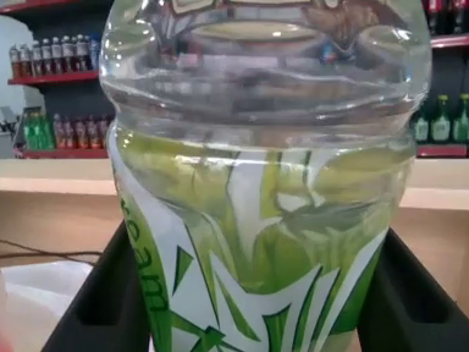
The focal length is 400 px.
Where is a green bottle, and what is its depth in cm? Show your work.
Position in the image: (462, 122)
Edge pixels: (462, 94), (462, 142)
Span in pixels = 142 - 94 = 48 px
Actual span ≈ 19.7 cm
Distance = focal length × actual span / span in pixels = 400 × 19.7 / 48 = 164.2 cm
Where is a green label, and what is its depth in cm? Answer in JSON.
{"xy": [255, 237], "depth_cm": 7.4}
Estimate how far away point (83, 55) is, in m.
2.041
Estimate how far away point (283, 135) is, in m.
0.072
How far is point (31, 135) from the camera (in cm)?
204.1
